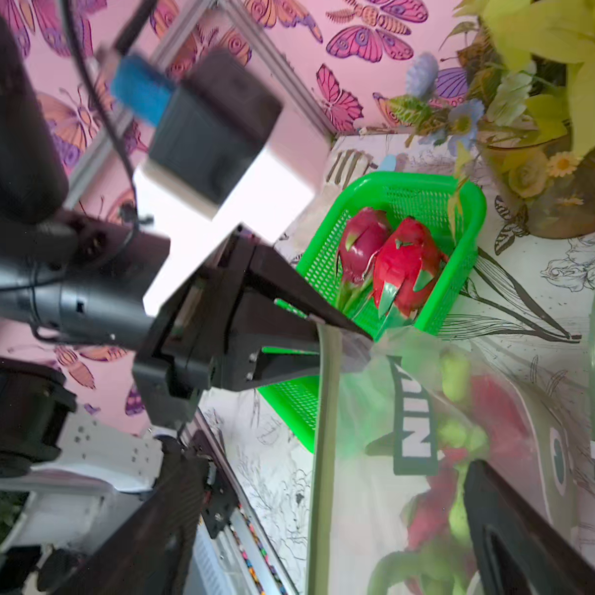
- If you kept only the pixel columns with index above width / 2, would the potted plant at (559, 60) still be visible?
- Yes.
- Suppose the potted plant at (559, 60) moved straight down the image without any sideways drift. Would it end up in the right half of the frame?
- Yes.
